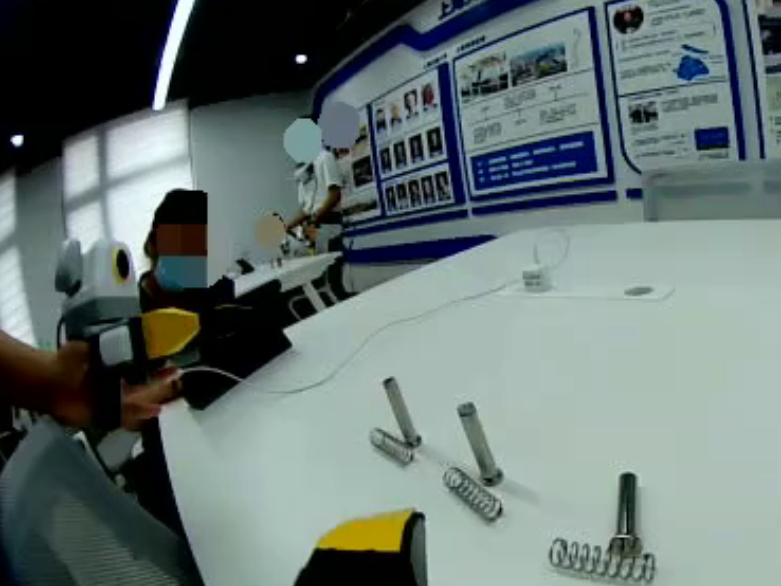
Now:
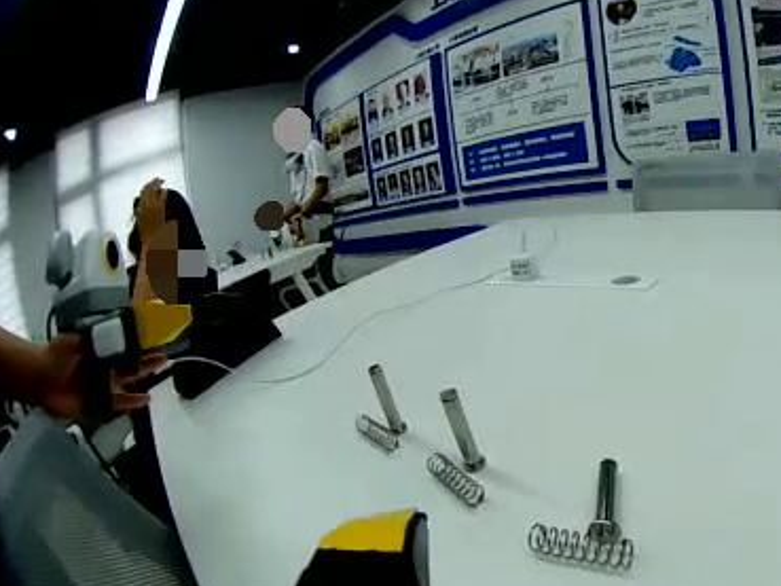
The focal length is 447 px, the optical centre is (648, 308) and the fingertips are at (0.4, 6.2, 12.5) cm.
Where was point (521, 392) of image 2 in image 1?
[537, 404]
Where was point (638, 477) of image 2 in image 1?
[658, 489]
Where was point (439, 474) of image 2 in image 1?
[456, 488]
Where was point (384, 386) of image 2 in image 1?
[398, 398]
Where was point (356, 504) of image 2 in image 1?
[357, 507]
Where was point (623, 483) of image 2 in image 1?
[644, 496]
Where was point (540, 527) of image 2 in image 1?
[561, 542]
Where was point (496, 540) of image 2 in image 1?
[514, 554]
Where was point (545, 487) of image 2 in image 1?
[563, 500]
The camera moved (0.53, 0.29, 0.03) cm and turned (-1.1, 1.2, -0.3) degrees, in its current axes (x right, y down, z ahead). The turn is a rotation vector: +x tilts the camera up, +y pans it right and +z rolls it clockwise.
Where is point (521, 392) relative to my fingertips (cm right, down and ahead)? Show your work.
In image 1: (537, 404)
Lens distortion: small
Corrected for the turn = (537, 404) rotated by (1.1, -1.2, 0.3) degrees = (527, 395)
Parallax in x = 527 - 521 = 6 px, too small to triangulate
Depth by eye ≈ 36.1 cm
Right of the camera ≈ -10.7 cm
Down from the camera ≈ 7.0 cm
From the fingertips = (right, down, depth) - fingertips = (-10.7, 7.0, 36.1) - (0.4, 6.2, 12.5) = (-11.1, 0.8, 23.6) cm
Would closing now pinch that exact spot? no
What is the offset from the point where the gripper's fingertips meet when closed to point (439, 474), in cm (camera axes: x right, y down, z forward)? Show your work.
In image 1: (456, 488)
Lens distortion: too large to triangulate
Depth by eye ≈ 25.2 cm
Right of the camera ≈ -13.5 cm
Down from the camera ≈ 10.7 cm
From the fingertips = (right, down, depth) - fingertips = (-13.5, 10.7, 25.2) - (0.4, 6.2, 12.5) = (-13.9, 4.5, 12.7) cm
Would closing now pinch that exact spot? no
